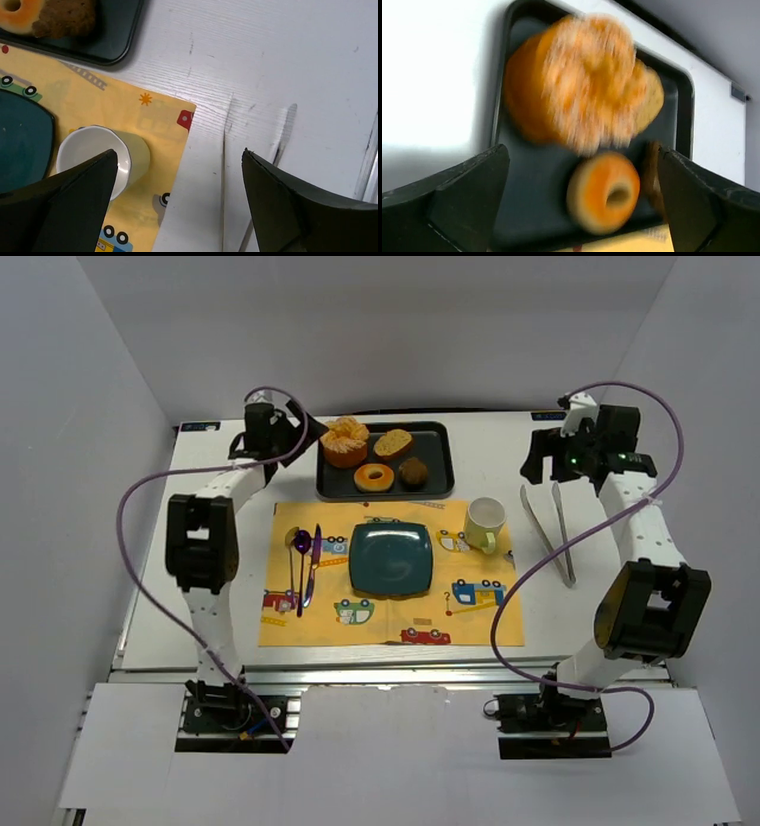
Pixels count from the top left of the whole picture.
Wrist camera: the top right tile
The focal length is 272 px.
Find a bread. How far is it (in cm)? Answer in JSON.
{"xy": [590, 191], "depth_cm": 27.0}
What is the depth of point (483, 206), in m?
0.114
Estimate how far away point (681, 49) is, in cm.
47.5
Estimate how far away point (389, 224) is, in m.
0.060
